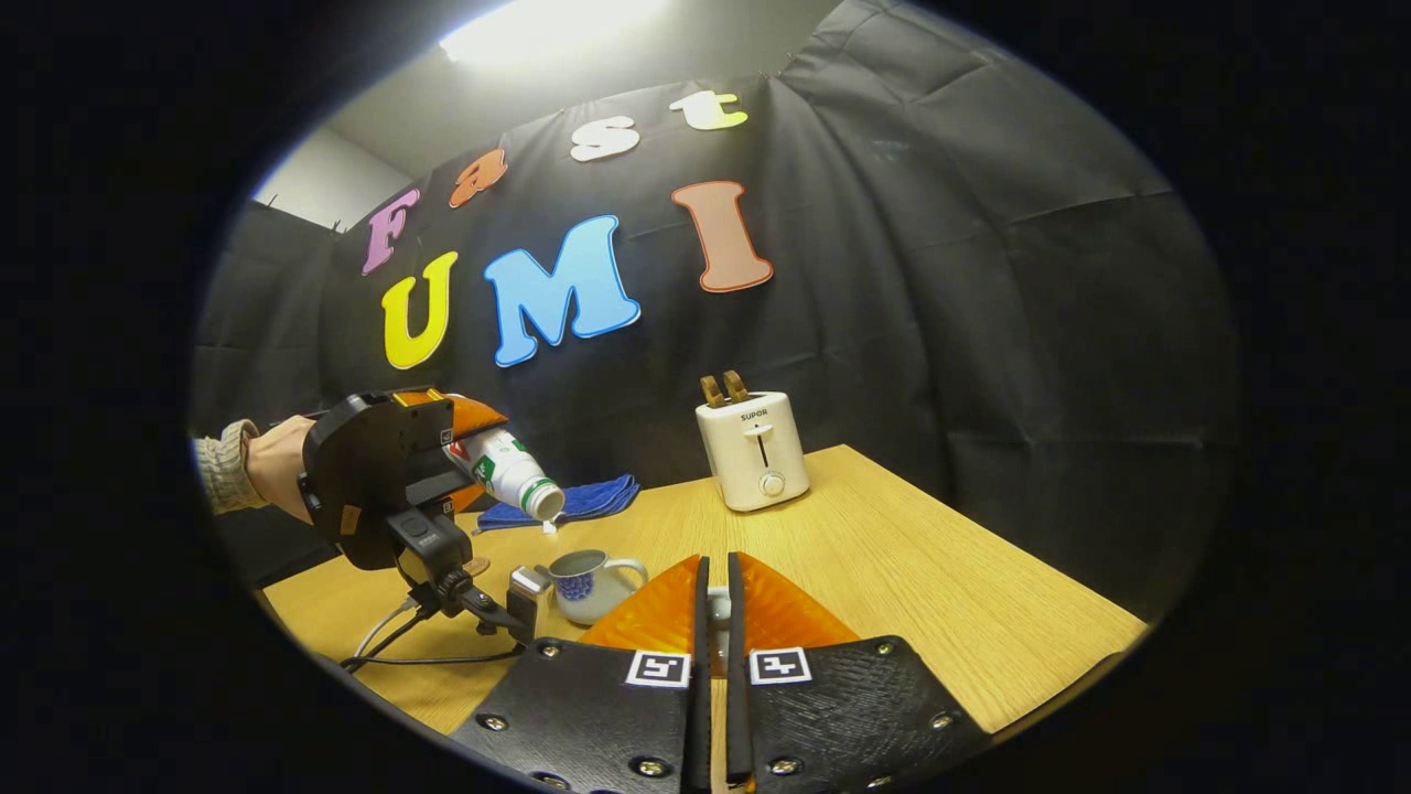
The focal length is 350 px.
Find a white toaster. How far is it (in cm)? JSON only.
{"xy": [755, 452], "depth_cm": 43.3}
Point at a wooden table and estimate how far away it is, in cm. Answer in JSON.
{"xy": [970, 597], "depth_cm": 15.7}
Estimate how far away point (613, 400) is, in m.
0.68
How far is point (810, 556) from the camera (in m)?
0.30
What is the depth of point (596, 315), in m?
0.67
